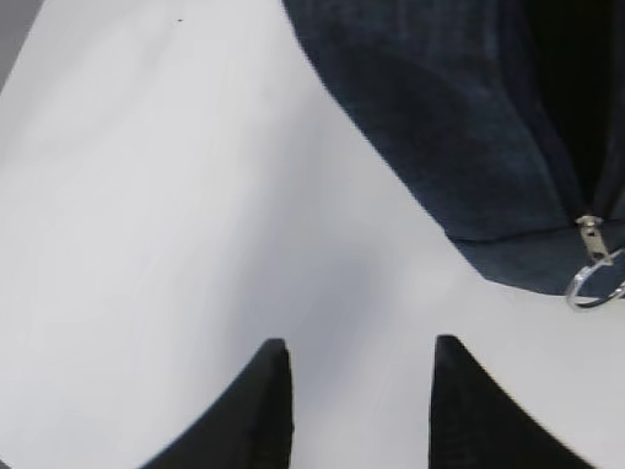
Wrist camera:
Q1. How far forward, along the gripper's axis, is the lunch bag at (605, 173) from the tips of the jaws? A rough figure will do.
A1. About 4 cm, forward only.

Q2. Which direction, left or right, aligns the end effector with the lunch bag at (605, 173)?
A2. That's right.

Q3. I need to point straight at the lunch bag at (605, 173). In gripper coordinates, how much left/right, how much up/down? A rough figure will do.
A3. Move 6 cm to the right and 3 cm up.

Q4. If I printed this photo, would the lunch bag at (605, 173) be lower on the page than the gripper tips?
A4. No.

